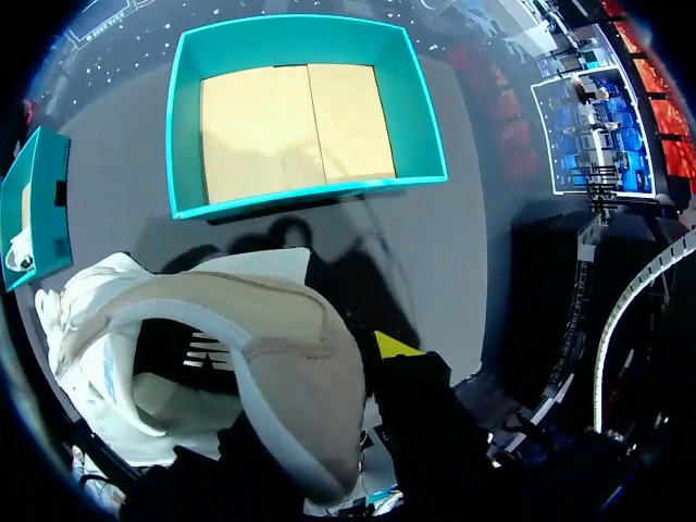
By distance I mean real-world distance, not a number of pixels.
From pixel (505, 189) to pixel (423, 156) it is 168.4 centimetres.
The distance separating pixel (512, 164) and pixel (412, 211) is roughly 178.9 centimetres.
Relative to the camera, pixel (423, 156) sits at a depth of 33.9 centimetres.
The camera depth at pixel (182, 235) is 31.5 centimetres.
